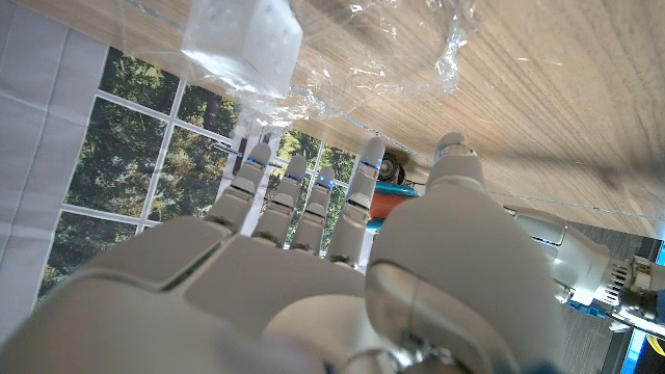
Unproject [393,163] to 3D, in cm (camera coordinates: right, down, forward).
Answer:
(12.5, -6.4, 51.1)

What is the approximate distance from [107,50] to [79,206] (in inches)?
10.41

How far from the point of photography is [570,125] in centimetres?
19.3

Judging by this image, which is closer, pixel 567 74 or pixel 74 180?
pixel 567 74

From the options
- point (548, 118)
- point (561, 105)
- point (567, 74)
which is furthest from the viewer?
point (548, 118)

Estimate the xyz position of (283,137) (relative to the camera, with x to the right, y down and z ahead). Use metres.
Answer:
(-0.134, -0.133, 0.579)

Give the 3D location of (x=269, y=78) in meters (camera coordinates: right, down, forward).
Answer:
(-0.048, -0.078, 0.167)

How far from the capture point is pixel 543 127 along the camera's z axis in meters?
0.209

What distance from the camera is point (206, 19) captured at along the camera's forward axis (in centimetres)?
14.9

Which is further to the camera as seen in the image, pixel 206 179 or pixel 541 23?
pixel 206 179

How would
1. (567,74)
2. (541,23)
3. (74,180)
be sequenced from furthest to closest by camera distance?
(74,180), (567,74), (541,23)

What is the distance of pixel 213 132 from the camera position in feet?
1.658

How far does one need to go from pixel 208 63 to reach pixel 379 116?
216 millimetres

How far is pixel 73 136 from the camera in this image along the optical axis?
407 mm

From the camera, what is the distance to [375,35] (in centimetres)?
16.5

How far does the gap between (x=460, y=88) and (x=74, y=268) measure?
67.0 centimetres

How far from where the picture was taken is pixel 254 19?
141 mm

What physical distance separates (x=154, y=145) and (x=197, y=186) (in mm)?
105

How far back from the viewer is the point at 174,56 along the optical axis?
13.64 inches

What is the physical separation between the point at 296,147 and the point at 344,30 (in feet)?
1.453

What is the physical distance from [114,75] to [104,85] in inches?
0.97

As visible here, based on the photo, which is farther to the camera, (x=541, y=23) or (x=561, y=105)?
(x=561, y=105)

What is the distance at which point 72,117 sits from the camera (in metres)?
0.403
